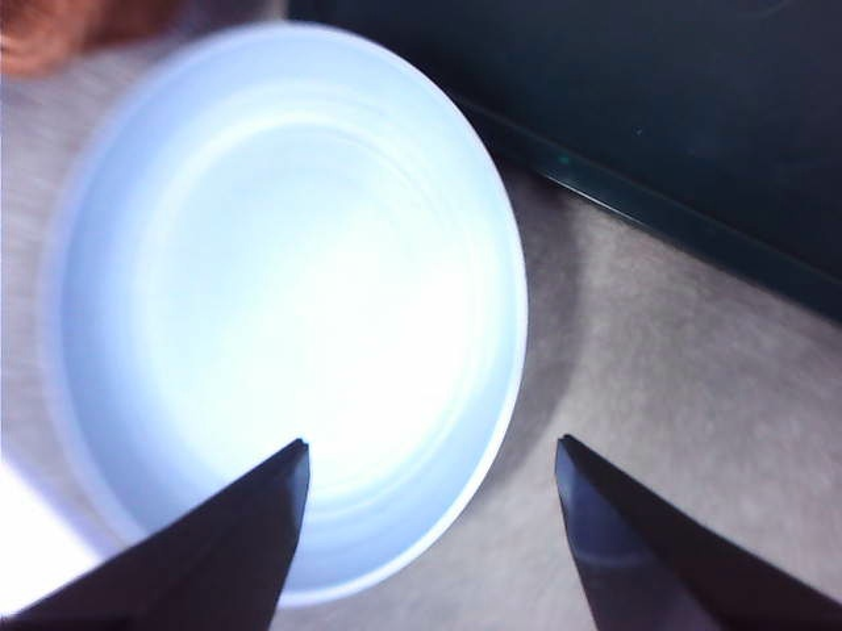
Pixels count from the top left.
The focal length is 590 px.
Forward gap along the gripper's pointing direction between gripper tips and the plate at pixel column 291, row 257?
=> 11.8 cm.
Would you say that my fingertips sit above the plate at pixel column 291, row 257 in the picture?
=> No.
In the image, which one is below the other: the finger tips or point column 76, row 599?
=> Point column 76, row 599.
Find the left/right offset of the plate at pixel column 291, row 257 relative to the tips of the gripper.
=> Left by 5.5 cm.
